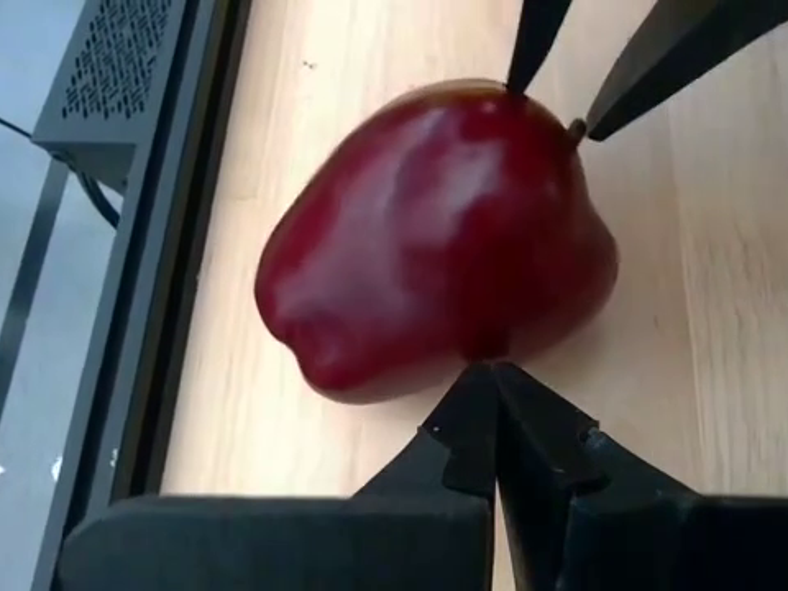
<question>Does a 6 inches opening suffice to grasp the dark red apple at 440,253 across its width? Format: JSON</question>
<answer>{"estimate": true}</answer>
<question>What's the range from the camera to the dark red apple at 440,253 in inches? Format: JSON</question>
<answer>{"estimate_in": 4.2}</answer>
